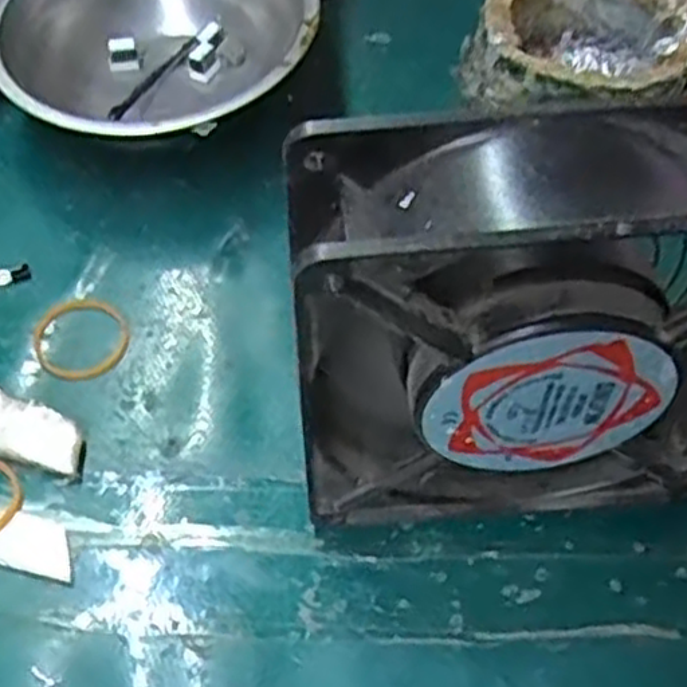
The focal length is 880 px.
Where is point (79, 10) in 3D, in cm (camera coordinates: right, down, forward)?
(-10.6, -13.3, 35.7)

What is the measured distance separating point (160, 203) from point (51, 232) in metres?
0.042

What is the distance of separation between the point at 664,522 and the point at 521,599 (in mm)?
51

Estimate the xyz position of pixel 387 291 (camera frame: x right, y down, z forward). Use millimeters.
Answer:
(9, -10, 180)

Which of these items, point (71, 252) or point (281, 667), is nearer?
point (281, 667)

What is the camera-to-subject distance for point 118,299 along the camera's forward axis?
0.312 m

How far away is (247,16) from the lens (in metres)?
0.375

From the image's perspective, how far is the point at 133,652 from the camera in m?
0.238

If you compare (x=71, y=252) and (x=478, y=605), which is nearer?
(x=478, y=605)

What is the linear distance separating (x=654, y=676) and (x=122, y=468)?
0.165 metres

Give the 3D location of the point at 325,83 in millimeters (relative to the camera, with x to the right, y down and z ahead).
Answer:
(-8, -109, 378)

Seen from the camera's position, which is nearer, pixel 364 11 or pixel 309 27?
pixel 309 27

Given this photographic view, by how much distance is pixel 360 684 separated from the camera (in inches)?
9.22

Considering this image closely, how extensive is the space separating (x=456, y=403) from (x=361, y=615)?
7.5 cm

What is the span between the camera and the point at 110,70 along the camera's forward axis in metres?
0.381

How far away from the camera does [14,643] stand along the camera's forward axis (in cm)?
23.8

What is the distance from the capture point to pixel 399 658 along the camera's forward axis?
24.0cm

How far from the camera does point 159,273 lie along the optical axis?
0.319 metres

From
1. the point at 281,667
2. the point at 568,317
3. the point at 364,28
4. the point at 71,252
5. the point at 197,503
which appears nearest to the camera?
the point at 568,317

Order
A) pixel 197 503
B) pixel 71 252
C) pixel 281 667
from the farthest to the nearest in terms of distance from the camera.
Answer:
pixel 71 252 > pixel 197 503 > pixel 281 667

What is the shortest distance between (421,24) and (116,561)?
27.7 cm

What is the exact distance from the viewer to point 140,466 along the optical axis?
0.901 feet

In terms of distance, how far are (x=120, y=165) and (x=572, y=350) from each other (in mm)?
220
